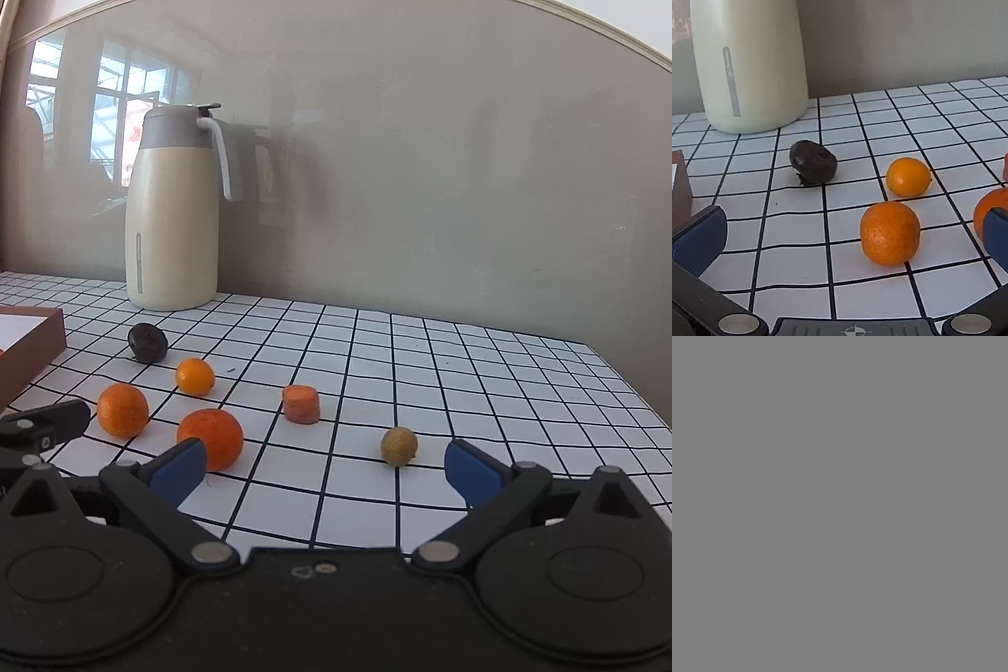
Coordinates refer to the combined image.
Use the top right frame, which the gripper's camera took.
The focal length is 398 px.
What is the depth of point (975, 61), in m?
0.598
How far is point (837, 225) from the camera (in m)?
0.276
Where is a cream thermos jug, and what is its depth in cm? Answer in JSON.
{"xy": [746, 19], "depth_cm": 41.2}
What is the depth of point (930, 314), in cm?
19.1
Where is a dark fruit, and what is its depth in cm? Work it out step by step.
Pixel: (811, 163)
Edges: (801, 140), (826, 184)
Size in pixels = √((826 − 801)² + (184 − 140)²) = 51 px
Real size ≈ 4.3 cm
Distance = focal length × real size / size in pixels = 398 × 4.3 / 51 = 33.6 cm
